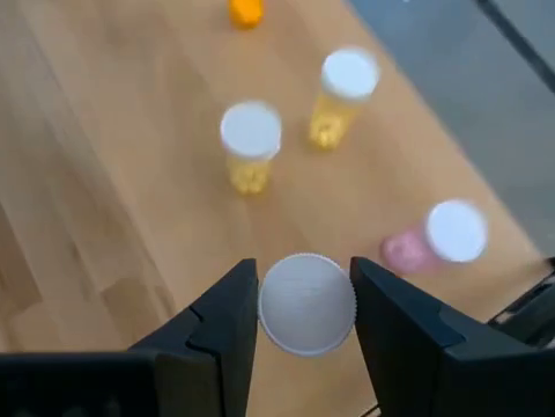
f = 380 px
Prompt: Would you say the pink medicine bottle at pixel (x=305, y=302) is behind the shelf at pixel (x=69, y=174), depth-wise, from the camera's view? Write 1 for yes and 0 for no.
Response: 0

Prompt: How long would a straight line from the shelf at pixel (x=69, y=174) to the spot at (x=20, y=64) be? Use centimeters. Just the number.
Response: 14.0

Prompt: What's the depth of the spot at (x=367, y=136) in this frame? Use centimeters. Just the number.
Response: 23.4

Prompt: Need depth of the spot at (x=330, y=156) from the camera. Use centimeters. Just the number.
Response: 22.7

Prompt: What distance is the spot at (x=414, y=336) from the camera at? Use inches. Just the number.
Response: 2.7

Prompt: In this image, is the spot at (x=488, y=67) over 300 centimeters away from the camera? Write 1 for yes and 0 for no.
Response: 0

